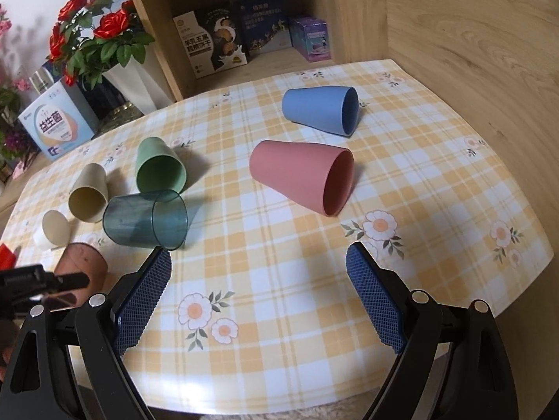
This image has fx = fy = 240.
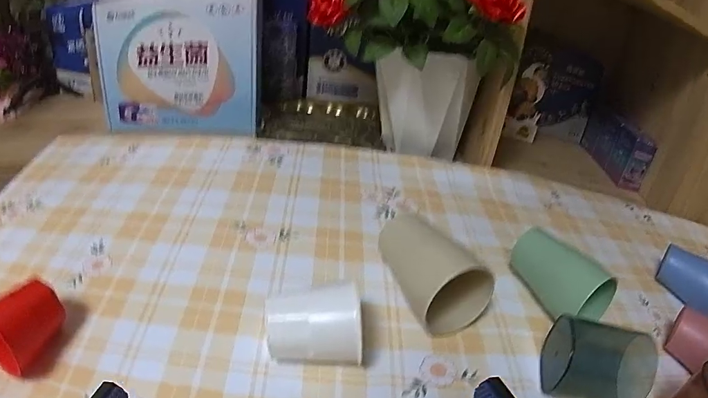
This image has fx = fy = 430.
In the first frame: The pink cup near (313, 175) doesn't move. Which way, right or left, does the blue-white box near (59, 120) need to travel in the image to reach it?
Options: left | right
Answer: right
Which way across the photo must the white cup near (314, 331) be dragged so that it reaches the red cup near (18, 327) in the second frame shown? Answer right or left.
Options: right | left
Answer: left
